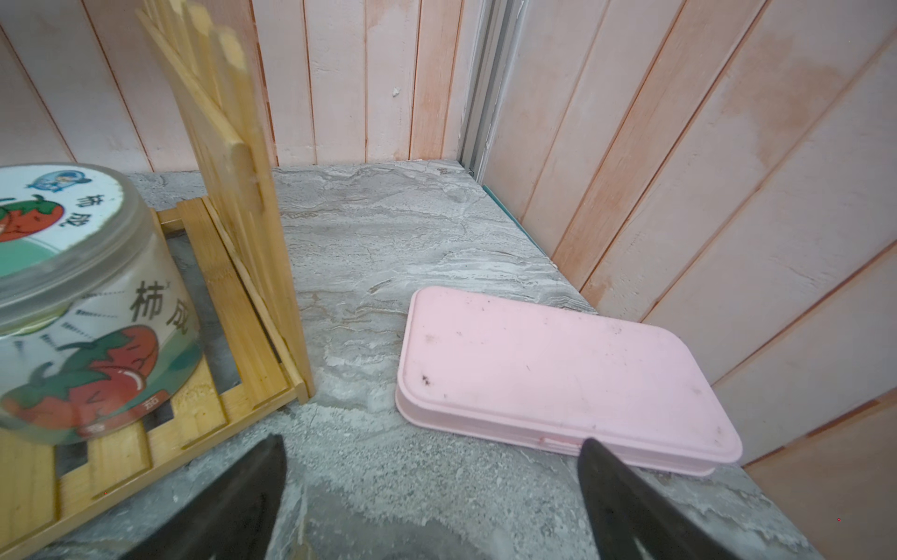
Prompt: Measure the sideways offset of the pink case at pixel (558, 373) from the jaws. Measure in cm. Use signs: + is right.
Response: 8.1

Prompt: Is the pink case still farther away than 20 cm along the line the tool tip is pointing? Answer yes or no.
Response: no

